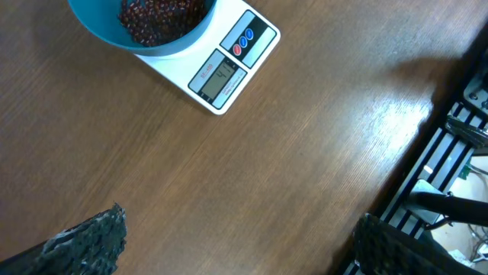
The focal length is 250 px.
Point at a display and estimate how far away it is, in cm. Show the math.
Pixel: (224, 72)
Opposite edges: (207, 95), (229, 65)
Span in pixels = sqrt((229 - 207)**2 + (95 - 65)**2) = 37 px
Real span ~ 5.1 cm
Distance from the camera = focal length * real span / span in pixels = 250 * 5.1 / 37 = 34.5 cm
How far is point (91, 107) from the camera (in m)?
0.353
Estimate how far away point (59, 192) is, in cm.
34.1
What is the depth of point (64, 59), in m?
0.357
